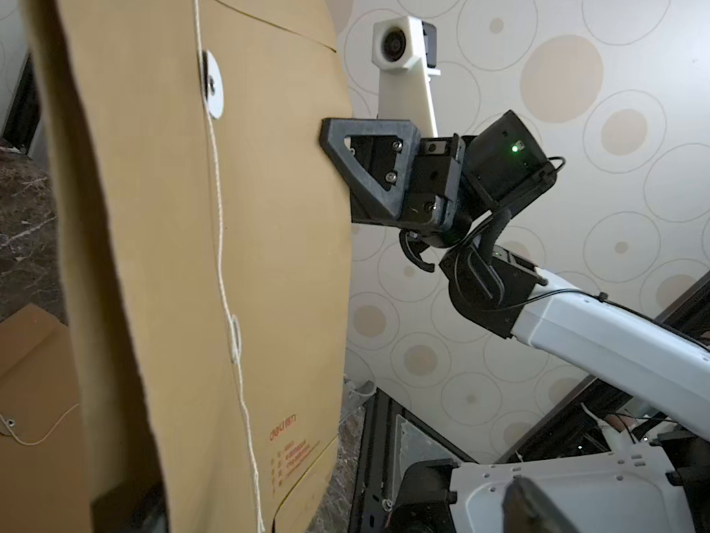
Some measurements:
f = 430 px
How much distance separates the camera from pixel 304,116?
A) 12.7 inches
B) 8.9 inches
B

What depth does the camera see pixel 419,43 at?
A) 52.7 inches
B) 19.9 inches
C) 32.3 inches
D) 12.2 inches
D

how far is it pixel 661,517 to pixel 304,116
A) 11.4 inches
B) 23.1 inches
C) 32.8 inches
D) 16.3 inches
D

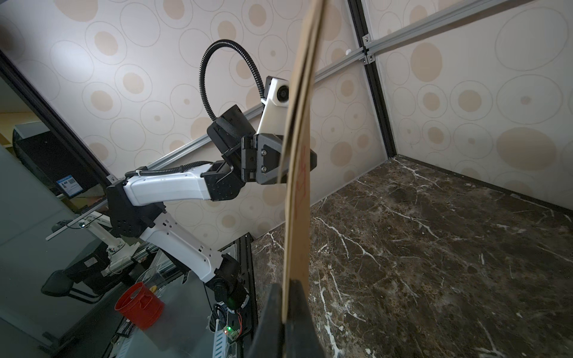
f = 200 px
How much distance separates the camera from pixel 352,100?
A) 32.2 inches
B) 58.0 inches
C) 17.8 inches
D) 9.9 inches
A

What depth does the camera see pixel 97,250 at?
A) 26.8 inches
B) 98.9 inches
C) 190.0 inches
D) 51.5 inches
D

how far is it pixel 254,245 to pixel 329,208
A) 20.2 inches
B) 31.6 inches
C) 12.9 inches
C

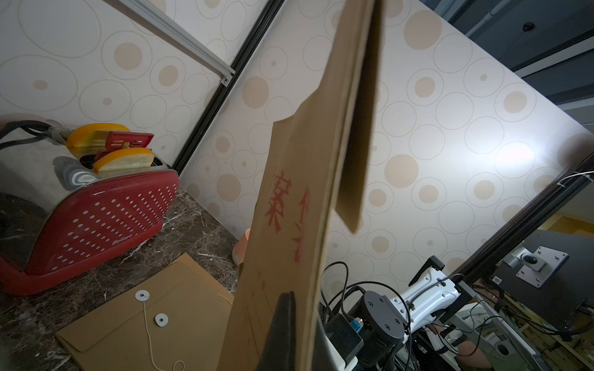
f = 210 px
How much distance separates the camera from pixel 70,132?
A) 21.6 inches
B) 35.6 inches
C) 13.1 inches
C

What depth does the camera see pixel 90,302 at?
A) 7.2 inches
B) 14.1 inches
B

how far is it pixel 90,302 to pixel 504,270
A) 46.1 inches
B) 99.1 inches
A

